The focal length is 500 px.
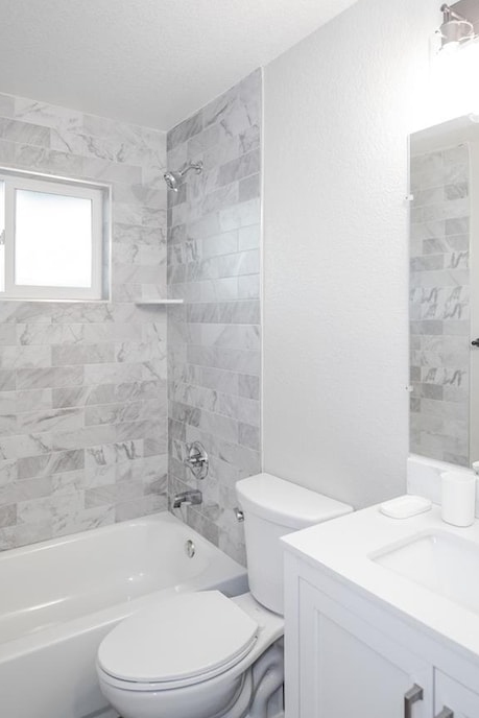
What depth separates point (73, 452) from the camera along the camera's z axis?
2.59m

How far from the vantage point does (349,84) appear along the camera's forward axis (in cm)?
165

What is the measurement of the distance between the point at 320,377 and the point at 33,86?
183cm

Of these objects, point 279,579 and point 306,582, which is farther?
point 279,579

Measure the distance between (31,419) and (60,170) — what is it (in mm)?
1246

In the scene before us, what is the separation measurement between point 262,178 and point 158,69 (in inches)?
25.4

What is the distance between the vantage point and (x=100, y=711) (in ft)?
6.39

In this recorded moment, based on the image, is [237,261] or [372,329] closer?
[372,329]

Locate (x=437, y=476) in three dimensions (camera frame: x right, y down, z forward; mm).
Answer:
(564, 329, 1467)

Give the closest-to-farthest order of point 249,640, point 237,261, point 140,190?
1. point 249,640
2. point 237,261
3. point 140,190

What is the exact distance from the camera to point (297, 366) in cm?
196

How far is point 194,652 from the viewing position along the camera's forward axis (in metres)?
1.55

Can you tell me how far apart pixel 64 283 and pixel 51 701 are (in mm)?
1793

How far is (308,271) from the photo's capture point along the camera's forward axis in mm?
1876

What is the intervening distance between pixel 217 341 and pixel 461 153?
4.52 feet

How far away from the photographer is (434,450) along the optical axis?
148cm

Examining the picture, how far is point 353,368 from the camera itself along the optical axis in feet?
5.62

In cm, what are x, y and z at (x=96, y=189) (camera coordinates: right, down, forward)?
(-79, -94, 267)

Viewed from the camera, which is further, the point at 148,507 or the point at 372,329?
the point at 148,507

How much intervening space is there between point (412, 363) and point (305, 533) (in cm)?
58

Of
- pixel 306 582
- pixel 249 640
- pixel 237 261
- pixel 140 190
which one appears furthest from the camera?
pixel 140 190

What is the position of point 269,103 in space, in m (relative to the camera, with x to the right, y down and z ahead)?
(0.13, -1.07, 2.01)

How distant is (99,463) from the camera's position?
8.80 feet
